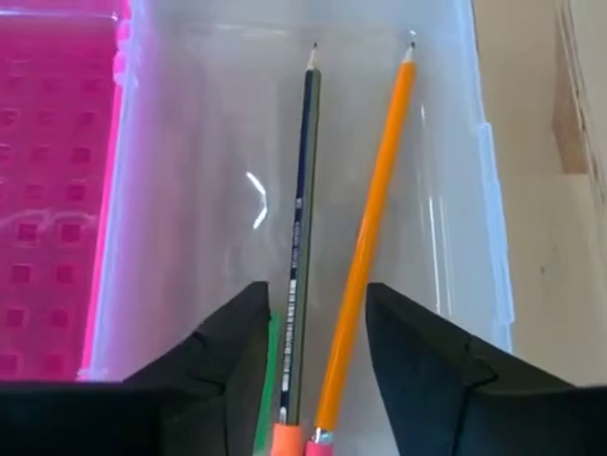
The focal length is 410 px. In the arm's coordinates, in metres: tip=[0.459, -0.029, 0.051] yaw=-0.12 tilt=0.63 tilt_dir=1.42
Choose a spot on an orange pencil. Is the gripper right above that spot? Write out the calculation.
Orange pencil: at (337, 380)
Where the gripper would land: (310, 319)
Offset right in the picture ≈ 0.010 m
Offset up in the picture ≈ -0.023 m
Picture right, in the arm's axes = (cos(yaw), sin(yaw)) = (cos(-0.12), sin(-0.12)) = (0.993, -0.120)
Picture up, in the arm's axes = (-sin(yaw), cos(yaw)) = (0.120, 0.993)
Move = offset right · picture right + offset up · picture up = 0.010 · (0.993, -0.120) + (-0.023) · (0.120, 0.993) = (0.007, -0.024) m
Target = tip + move = (0.459, -0.029) + (0.007, -0.024) = (0.466, -0.053) m
Distance to move = √(0.007² + (-0.024)²) = 0.025 m
Lined up (within 0.02 m)? 0.025 ≥ 0.02, so no
